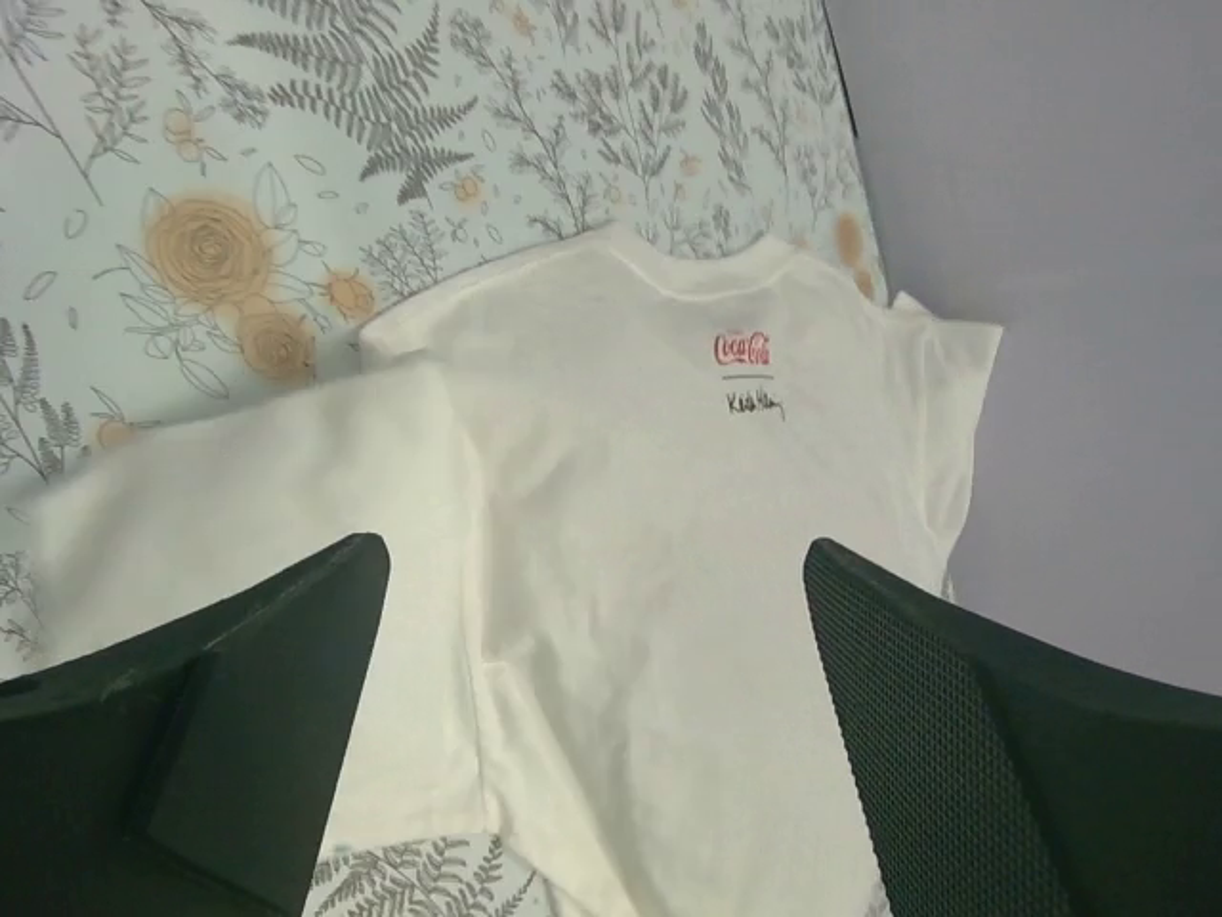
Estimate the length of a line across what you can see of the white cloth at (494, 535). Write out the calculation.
Actual span ≈ 30.1 cm
Edges: (422, 835), (566, 243)
Span in the image = √((566 − 422)² + (835 − 243)²) = 609 px
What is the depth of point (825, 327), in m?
0.548
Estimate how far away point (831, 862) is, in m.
0.566
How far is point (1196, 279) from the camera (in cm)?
48.8
